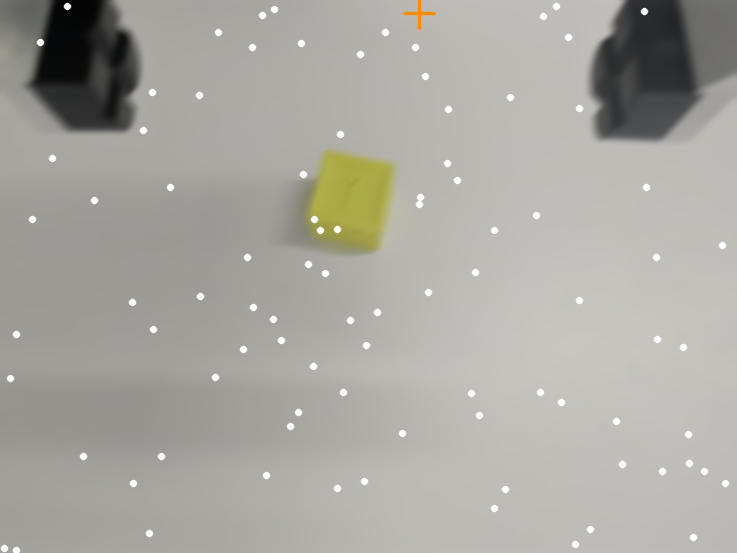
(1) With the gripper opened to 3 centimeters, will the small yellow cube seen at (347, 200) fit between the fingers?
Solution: No
